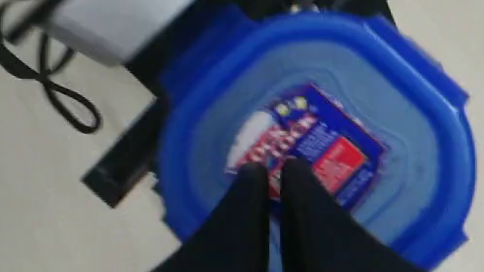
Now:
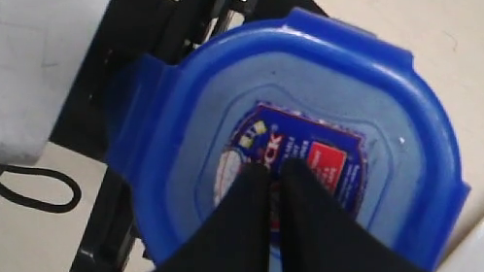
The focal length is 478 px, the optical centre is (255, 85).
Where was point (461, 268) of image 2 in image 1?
out of view
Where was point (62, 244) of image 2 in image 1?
[83, 215]
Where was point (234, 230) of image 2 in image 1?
on the gripper
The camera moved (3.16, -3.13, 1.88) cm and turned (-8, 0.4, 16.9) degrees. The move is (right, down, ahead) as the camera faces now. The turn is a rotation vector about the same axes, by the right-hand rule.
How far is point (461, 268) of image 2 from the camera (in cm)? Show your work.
Same point in image 1: out of view, so can't triangulate
Depth by eye ≈ 28.5 cm
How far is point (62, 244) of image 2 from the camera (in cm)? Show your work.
Same point in image 1: (83, 215)
Lens distortion: small
Corrected for the turn = (83, 215) rotated by (8, -0.4, -16.9) degrees = (119, 190)
Shift in x = 119 − 62 = 57 px
Pixels from centre = 119 − 255 = -136 px
Depth = (focal length × move right − pixels from centre × move ahead) / shift = (478 × 3.16 − (-136) × 1.88) / 57 = (1510.48 − (-255.68)) / 57 = 1766.16 / 57 = 31.0 cm
